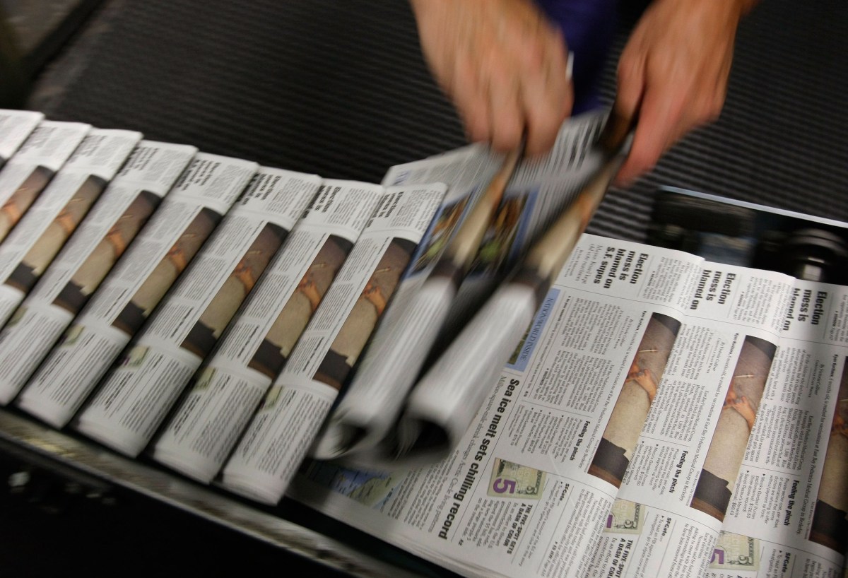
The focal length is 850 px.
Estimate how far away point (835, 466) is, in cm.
72.1
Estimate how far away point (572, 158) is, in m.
0.667
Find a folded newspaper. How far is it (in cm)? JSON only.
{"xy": [470, 354], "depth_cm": 53.7}
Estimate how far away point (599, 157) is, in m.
0.657
